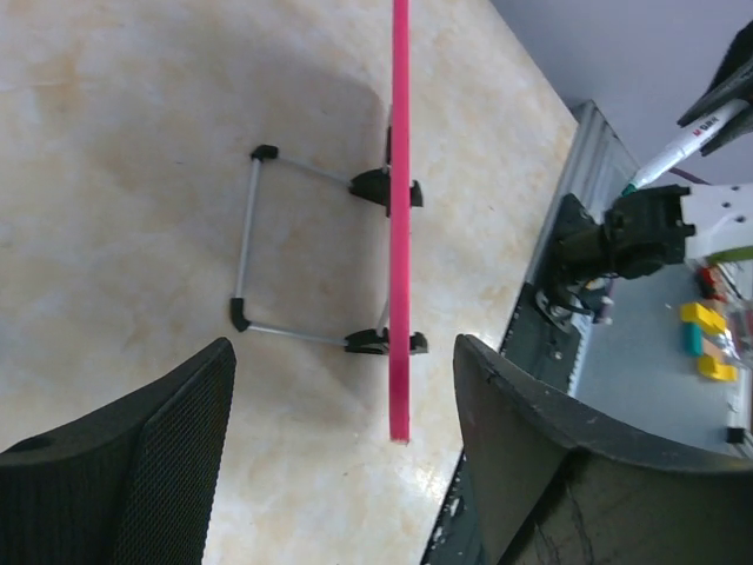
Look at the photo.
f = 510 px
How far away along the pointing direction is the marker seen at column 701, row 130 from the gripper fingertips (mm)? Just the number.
125

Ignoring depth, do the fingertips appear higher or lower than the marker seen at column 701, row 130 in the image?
lower

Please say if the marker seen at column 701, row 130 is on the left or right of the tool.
right

